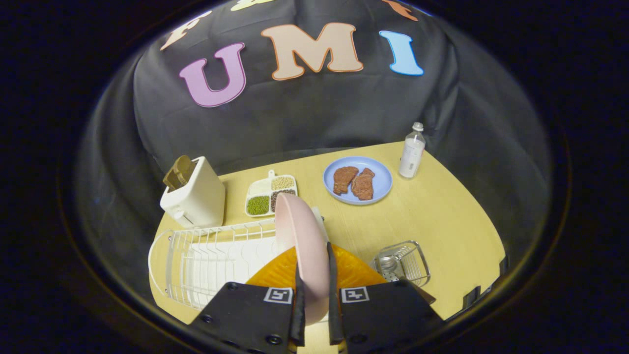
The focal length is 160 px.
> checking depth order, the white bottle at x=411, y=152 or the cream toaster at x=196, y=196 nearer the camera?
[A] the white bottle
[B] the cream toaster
[B]
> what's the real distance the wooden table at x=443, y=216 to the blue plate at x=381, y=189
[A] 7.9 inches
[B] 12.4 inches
[A]
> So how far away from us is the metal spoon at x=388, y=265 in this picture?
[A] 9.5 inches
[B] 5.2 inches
[A]
